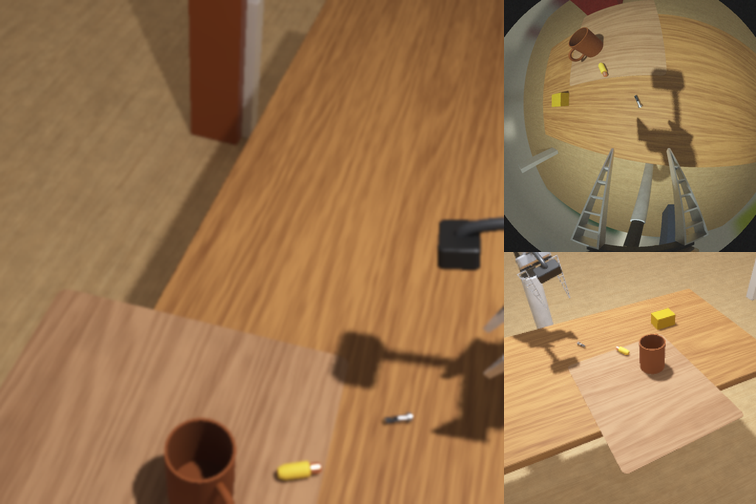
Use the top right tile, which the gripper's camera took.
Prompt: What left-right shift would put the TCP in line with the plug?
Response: 9.9 centimetres to the left.

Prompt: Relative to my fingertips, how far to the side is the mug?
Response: 14.1 centimetres to the left.

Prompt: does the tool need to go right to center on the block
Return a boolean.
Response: False

